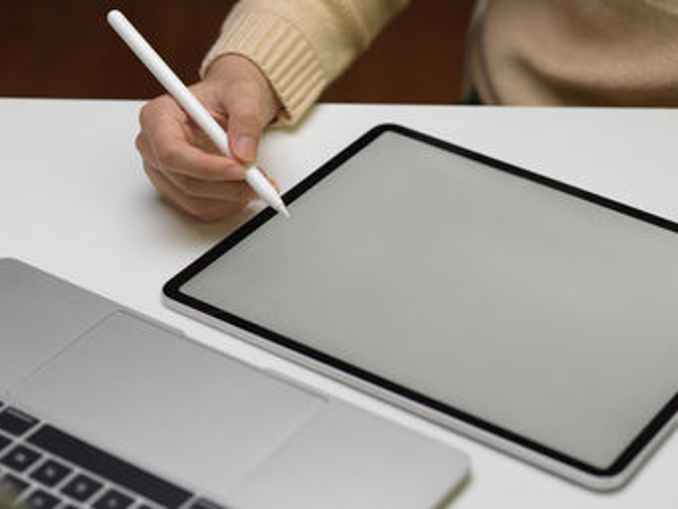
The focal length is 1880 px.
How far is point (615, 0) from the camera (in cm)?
121.1
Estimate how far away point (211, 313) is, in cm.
95.8
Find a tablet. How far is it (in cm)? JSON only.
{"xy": [480, 298], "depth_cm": 96.4}
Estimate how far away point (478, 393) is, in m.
0.909
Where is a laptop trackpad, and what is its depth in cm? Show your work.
Position in the image: (165, 405)
Endpoints: (34, 373), (296, 428)
Apparent size = sqrt((296 - 34)^2 + (428 - 373)^2) = 268 px
Real size ≈ 12.8 cm
Distance = focal length * real size / apparent size = 1880 * 12.8 / 268 = 89.8 cm
